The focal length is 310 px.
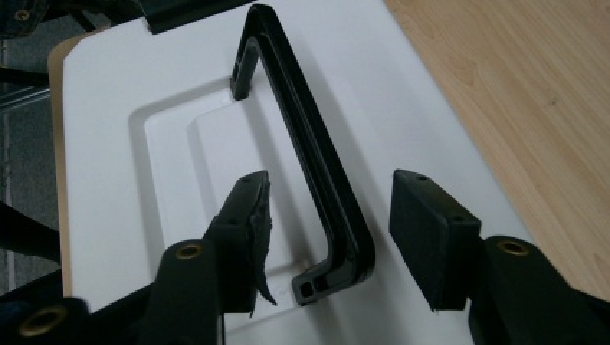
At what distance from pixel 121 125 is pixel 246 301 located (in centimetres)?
12.1

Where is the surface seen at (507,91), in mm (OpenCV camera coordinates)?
(194, -77, 297)

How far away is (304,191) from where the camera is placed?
0.13 metres

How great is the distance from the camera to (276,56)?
0.365ft

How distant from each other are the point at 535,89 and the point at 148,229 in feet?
1.13

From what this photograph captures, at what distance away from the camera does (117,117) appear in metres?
0.15

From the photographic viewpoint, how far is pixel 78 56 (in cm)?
17.0

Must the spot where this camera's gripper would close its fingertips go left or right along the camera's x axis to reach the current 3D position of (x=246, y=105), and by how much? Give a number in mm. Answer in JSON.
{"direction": "left", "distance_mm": 36}

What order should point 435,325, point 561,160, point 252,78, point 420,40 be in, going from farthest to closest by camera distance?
point 420,40, point 561,160, point 252,78, point 435,325

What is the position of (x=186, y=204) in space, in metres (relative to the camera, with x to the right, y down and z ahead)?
(-0.052, 0.014, 0.138)

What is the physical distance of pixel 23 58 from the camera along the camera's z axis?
49.38 inches

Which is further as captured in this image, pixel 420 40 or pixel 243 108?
pixel 420 40

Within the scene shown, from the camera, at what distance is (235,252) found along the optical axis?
0.227 ft

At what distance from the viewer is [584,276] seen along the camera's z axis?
23.4 cm

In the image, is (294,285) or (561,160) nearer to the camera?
(294,285)

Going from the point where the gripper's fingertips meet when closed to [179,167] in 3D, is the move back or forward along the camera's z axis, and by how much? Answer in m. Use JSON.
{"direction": "forward", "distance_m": 0.032}

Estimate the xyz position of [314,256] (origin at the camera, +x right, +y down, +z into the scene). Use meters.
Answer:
(0.004, 0.032, 0.118)

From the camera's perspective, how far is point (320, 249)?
0.12 meters

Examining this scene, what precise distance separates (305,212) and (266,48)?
0.06m

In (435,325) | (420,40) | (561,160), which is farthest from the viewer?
(420,40)

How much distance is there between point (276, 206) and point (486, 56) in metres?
0.30

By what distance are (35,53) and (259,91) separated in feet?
5.25

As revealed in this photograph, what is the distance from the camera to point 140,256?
0.12 m

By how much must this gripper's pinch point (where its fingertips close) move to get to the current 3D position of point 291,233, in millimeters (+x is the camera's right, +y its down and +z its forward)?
(-14, 18, 11)

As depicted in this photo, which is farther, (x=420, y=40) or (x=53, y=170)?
(x=53, y=170)

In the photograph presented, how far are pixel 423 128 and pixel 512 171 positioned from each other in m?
0.19

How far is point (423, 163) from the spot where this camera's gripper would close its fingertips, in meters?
0.05
